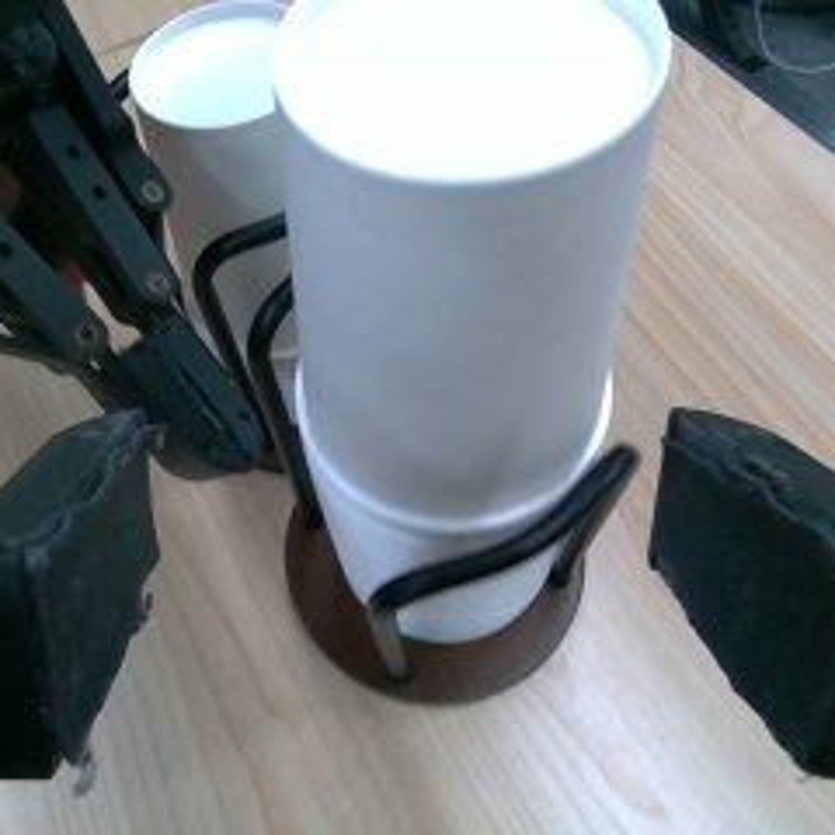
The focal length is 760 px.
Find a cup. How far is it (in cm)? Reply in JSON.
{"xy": [471, 109], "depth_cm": 11.1}
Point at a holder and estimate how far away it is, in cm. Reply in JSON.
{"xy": [440, 673], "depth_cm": 25.2}
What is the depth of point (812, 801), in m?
0.233
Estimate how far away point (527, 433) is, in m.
0.148
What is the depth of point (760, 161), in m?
0.359
